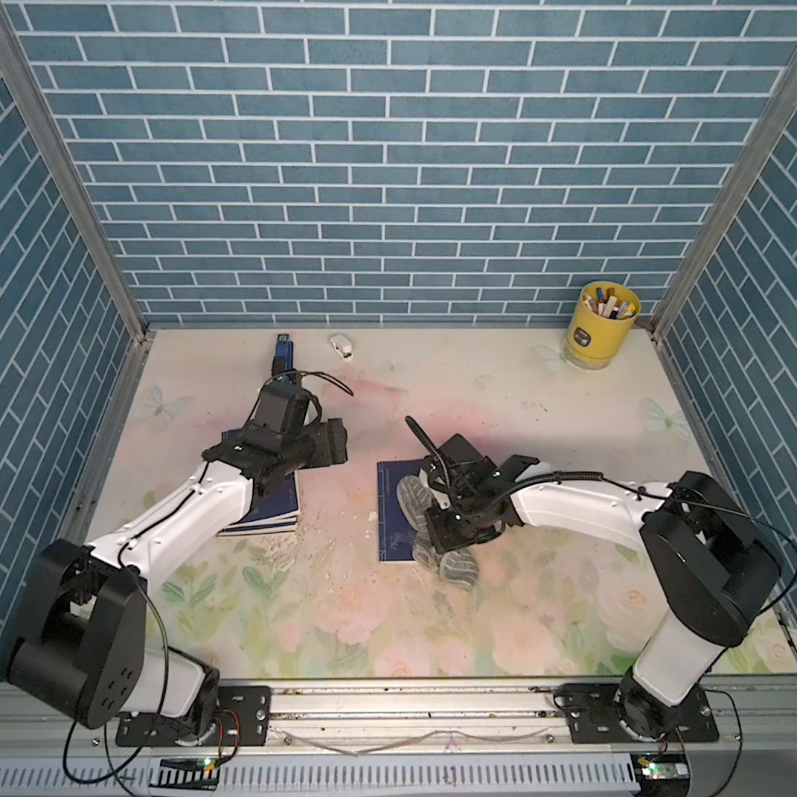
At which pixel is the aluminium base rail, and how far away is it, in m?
(392, 748), 0.733 m
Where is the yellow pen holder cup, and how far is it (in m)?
(600, 331), 1.087 m
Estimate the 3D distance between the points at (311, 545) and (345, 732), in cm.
27.1
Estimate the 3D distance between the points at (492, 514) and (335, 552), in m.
0.339
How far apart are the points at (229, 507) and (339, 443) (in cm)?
24.9
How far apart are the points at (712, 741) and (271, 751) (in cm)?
59.2
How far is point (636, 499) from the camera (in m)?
0.531
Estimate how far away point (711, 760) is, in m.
0.727
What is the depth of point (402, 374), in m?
1.150
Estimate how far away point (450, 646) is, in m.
0.815
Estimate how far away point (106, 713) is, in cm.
43.7
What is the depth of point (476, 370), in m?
1.157
